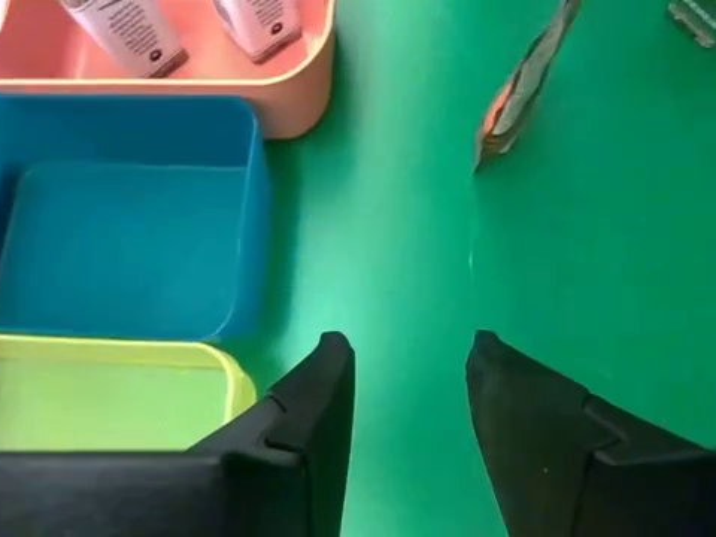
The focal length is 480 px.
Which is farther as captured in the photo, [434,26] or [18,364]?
[434,26]

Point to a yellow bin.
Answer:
(61, 403)

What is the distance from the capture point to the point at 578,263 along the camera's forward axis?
0.28m

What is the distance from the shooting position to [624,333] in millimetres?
269

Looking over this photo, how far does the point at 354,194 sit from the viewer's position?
0.983 ft

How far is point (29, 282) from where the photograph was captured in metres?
0.30

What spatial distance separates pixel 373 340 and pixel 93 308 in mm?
171

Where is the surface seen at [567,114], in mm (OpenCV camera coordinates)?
(133, -98, 305)

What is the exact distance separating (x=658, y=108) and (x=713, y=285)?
4.57 inches

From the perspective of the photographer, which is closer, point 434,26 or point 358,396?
point 358,396

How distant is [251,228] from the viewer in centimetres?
24.7

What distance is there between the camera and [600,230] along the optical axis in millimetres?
284

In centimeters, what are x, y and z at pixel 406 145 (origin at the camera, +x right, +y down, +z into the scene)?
(3.1, -7.8, 30.6)

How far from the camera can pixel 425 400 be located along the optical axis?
26.7 centimetres

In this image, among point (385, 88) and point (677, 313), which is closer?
point (677, 313)

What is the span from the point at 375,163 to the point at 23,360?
0.24 meters

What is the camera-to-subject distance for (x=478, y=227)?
11.41 inches

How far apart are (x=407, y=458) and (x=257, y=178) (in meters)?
0.17
